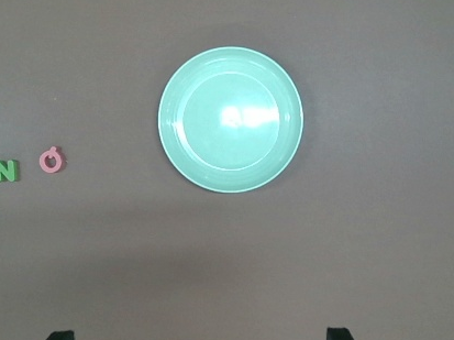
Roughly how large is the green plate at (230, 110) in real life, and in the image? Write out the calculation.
Actual size ≈ 19.8 cm
Edge pixels: (230, 47), (230, 192)
Size in the image = 192 - 47 = 145 px
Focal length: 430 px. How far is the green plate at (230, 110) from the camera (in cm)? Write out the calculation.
Distance = focal length × actual size / size in the image = 430 × 19.8 / 145 = 58.7 cm
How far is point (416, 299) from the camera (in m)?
0.611
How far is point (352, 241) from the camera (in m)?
0.609
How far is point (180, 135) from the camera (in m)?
0.601
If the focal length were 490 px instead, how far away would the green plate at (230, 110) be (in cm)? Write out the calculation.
Distance = focal length × actual size / size in the image = 490 × 19.8 / 145 = 66.9 cm
